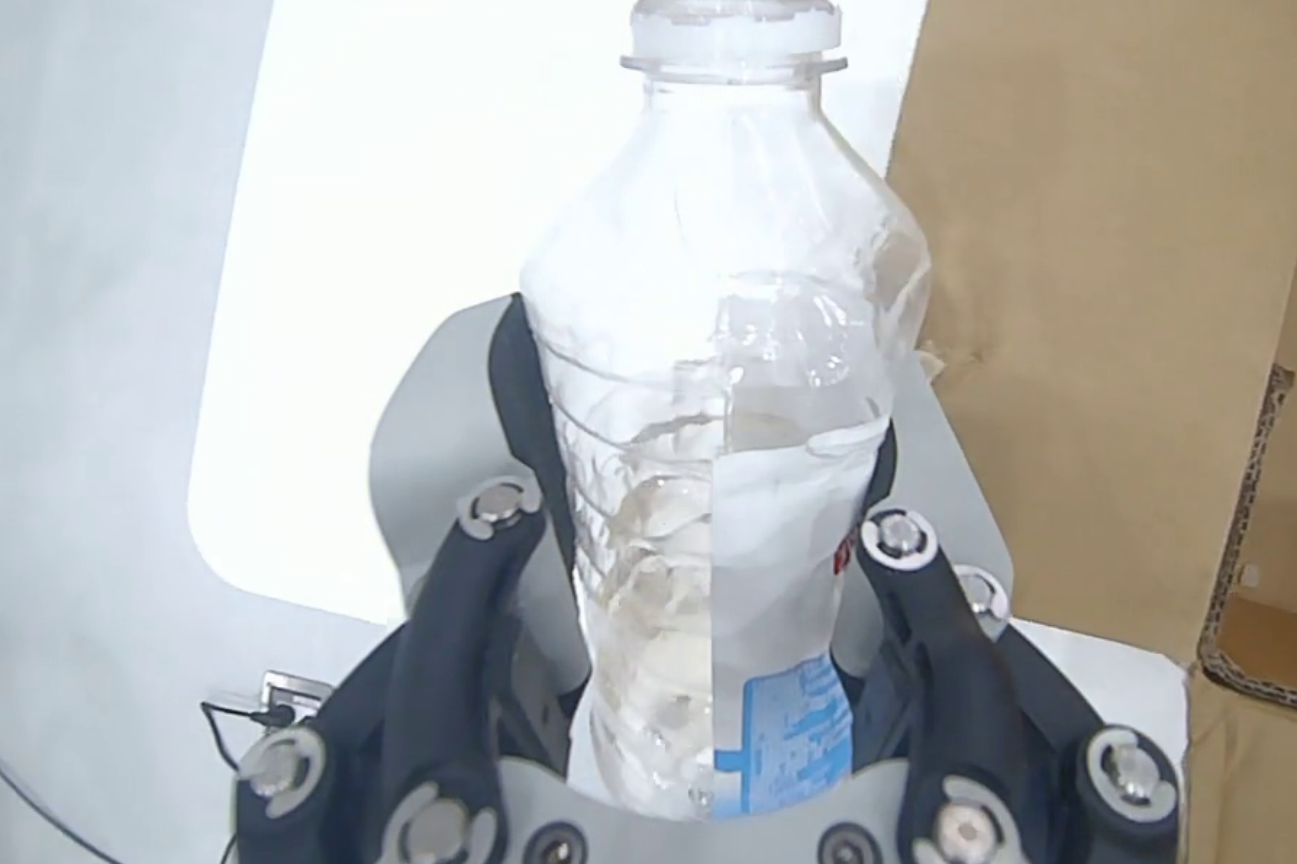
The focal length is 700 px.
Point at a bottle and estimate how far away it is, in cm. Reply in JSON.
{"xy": [731, 296], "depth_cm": 8.7}
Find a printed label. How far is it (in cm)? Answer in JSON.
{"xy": [796, 715], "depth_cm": 12.4}
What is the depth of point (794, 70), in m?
0.090
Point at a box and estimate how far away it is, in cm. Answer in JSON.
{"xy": [1215, 115], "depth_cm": 19.6}
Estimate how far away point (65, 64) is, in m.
1.088
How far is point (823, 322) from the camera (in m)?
0.089
